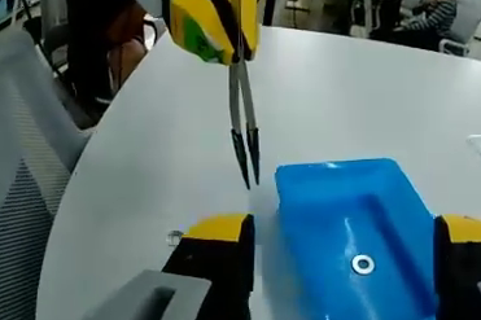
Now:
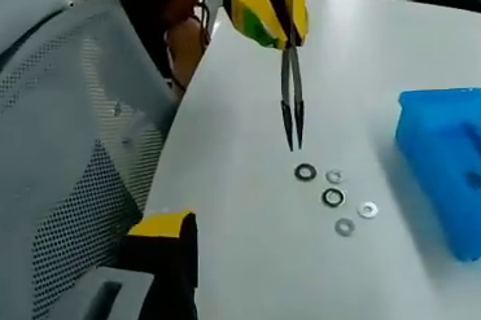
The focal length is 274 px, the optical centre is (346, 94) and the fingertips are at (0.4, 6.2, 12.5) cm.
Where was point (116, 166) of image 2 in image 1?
[41, 196]
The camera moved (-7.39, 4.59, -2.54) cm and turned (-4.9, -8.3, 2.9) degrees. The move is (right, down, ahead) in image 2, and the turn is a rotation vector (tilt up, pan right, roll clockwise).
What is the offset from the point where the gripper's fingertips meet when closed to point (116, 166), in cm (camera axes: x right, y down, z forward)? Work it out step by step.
Match in image 1: (41, 196)
Lens distortion: too large to triangulate
Depth by eye ≈ 18.6 cm
Right of the camera ≈ -22.0 cm
Down from the camera ≈ 6.8 cm
From the fingertips = (right, down, depth) − fingertips = (-22.0, 6.8, 18.6) − (0.4, 6.2, 12.5) = (-22.4, 0.6, 6.1) cm
If I closed now, would that point be between the fingertips? no
